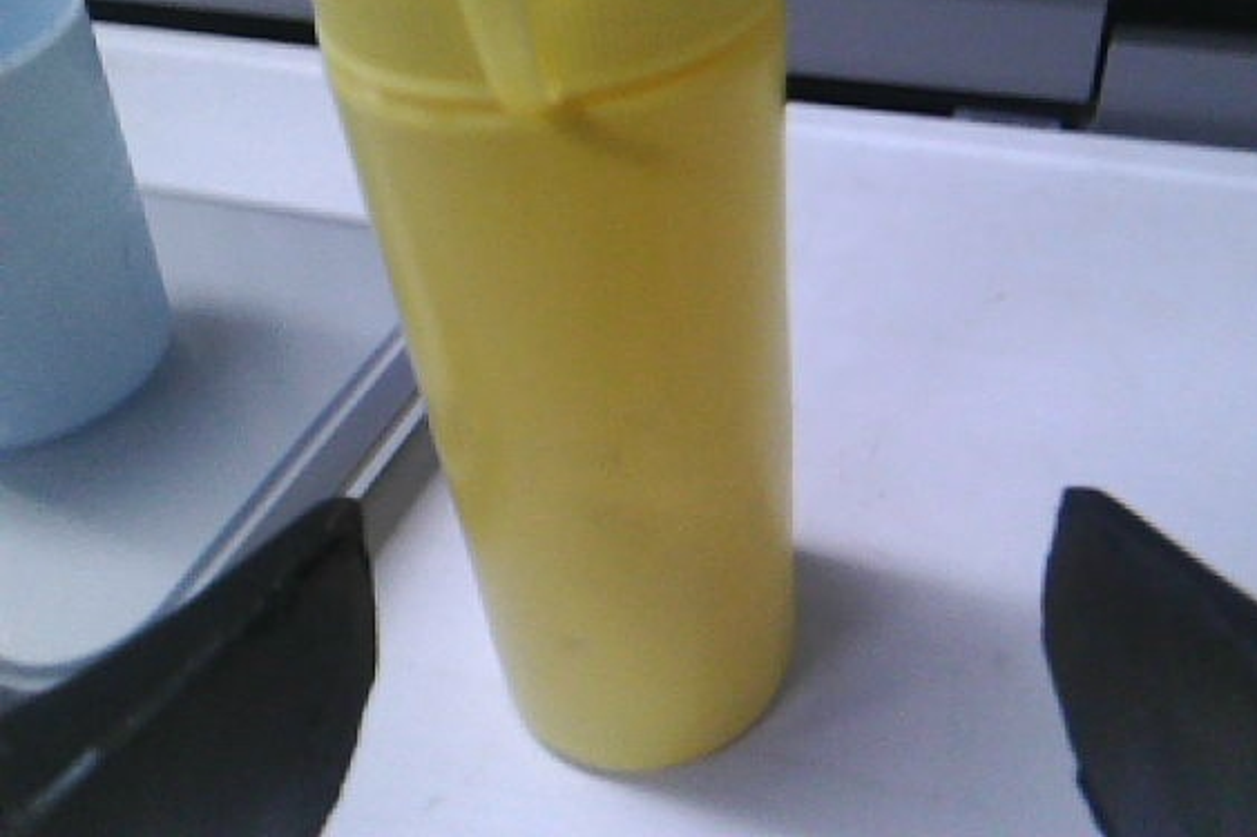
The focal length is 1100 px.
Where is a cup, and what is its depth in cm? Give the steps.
Pixel: (81, 289)
Edges: (84, 5), (84, 422)
Span in the image = 422 − 5 = 417 px
True span ≈ 9.1 cm
Distance from the camera = focal length × true span / span in the image = 1100 × 9.1 / 417 = 24.0 cm
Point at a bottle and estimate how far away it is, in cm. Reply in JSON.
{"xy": [548, 1], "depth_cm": 12.0}
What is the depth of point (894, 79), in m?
0.420
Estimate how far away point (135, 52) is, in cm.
51.2
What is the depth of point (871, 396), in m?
0.295
